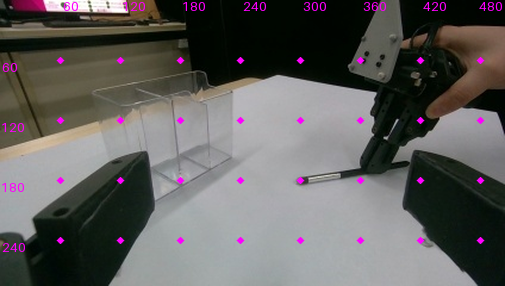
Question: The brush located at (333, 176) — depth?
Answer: about 0.293 metres

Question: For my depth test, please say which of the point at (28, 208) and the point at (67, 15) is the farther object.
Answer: the point at (67, 15)

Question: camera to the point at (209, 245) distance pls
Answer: about 0.208 metres

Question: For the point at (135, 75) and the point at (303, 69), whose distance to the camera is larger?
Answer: the point at (135, 75)

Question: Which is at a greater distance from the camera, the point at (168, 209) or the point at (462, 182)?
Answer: the point at (168, 209)

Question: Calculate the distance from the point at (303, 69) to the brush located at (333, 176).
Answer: about 1.177 metres

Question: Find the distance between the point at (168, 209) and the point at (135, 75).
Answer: about 1.571 metres

